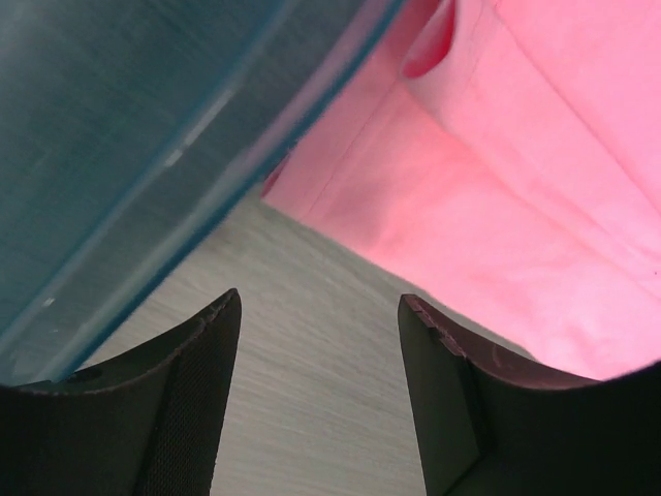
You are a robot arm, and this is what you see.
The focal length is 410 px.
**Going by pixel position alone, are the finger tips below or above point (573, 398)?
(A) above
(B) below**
A

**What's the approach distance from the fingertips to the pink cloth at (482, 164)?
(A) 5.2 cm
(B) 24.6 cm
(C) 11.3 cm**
A

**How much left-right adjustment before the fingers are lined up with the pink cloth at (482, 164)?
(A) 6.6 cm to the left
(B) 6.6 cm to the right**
B

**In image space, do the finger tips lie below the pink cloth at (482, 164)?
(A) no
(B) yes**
B

